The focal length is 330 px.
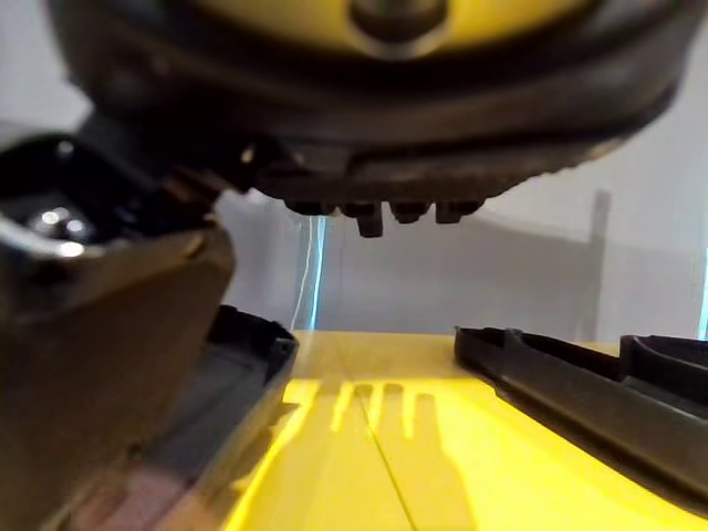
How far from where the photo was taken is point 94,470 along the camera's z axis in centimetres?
7.8

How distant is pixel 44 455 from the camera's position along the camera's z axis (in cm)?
6.9

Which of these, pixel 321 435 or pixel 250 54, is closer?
pixel 250 54

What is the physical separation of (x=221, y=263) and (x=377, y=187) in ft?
0.116

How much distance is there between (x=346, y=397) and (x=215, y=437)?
0.388 ft

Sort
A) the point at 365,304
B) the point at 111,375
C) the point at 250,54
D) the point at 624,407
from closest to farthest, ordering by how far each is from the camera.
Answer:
the point at 250,54 → the point at 111,375 → the point at 624,407 → the point at 365,304

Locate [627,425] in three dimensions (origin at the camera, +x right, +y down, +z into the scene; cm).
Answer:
(15.9, 9.1, 19.8)

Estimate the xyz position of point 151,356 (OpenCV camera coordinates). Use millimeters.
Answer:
(-42, 17, 66)

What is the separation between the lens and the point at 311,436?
20.2 cm

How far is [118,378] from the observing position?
2.55 inches

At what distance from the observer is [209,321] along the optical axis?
74 mm

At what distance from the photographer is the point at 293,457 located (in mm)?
179

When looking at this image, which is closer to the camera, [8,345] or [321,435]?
[8,345]

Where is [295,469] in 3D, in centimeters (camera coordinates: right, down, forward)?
(-3.3, 10.0, 17.0)

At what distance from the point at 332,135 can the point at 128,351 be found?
2.12 inches

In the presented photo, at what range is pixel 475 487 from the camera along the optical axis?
0.172 m

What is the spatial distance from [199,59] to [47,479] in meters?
0.093

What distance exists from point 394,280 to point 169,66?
0.724m

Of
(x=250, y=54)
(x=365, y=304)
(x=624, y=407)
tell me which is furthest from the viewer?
(x=365, y=304)

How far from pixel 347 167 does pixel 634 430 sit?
23.7cm

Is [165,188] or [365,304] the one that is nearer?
[165,188]

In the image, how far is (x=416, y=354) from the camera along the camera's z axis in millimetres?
435

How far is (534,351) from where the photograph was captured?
286 mm
